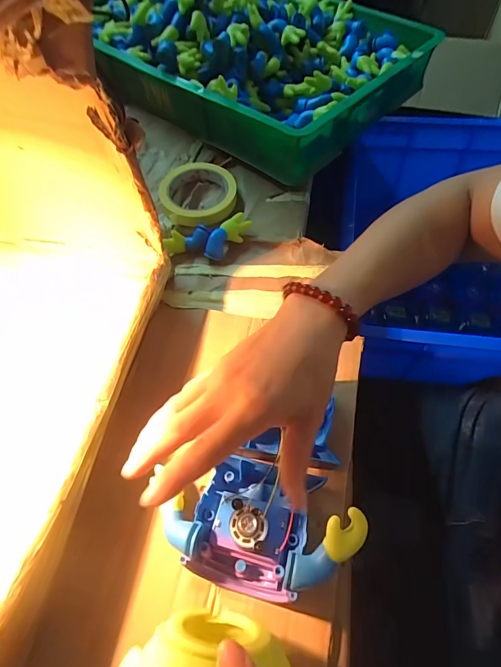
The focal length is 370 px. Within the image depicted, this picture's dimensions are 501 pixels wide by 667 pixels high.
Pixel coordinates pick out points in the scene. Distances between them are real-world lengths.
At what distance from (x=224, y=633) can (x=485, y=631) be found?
268 mm

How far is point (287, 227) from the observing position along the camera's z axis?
1.523 ft

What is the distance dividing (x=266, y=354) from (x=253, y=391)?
2.7cm

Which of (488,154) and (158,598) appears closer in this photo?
(158,598)

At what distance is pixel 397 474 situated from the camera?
1.661 feet

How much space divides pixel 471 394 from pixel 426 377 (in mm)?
72

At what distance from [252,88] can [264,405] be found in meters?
0.562

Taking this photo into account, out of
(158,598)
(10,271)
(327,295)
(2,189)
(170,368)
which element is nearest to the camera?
(327,295)

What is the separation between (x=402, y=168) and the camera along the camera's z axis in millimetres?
746

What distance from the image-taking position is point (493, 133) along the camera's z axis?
0.721 m

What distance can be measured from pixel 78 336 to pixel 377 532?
19.06 inches

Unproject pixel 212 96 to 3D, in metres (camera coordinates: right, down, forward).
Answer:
(-0.053, -0.330, 0.509)

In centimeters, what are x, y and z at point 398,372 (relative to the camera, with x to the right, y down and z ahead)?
(21.3, 5.6, 52.9)

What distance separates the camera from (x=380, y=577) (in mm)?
471

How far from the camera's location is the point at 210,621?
22.9cm

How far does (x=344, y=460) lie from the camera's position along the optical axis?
1.038ft

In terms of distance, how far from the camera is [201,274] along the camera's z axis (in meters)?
0.445

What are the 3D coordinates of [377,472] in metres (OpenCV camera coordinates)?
(0.178, 0.196, 0.514)

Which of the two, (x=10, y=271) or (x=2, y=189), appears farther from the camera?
(x=10, y=271)

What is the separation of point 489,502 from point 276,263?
1.119ft

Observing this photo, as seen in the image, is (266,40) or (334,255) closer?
(334,255)

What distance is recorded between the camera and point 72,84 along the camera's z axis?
0.858 ft

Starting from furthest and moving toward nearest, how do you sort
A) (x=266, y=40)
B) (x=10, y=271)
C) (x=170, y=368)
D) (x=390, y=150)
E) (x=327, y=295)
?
(x=390, y=150)
(x=266, y=40)
(x=10, y=271)
(x=170, y=368)
(x=327, y=295)
